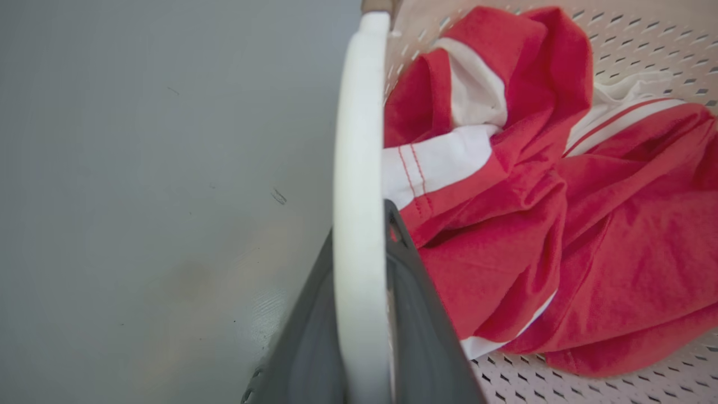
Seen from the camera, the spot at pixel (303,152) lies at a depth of 36.3 cm.
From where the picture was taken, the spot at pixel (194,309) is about 34.6 cm away.
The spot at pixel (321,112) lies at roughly 36.7 cm from the camera.
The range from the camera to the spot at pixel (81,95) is 33.5 cm.
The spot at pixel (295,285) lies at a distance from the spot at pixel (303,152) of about 17.6 cm.
